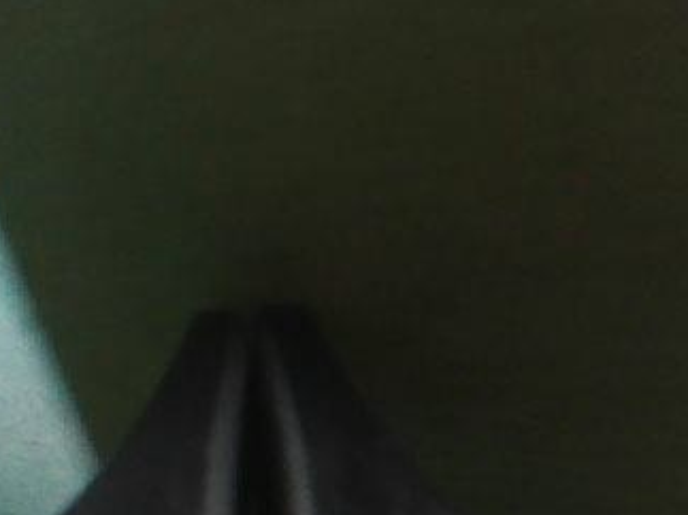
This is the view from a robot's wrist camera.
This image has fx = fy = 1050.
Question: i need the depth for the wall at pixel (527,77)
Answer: ~9.8 centimeters

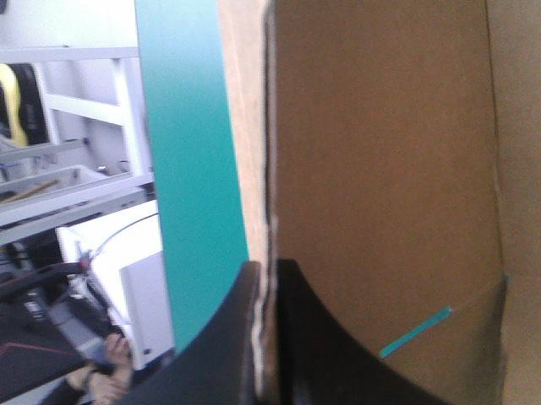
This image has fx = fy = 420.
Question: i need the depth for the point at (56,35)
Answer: ~275.9 centimeters

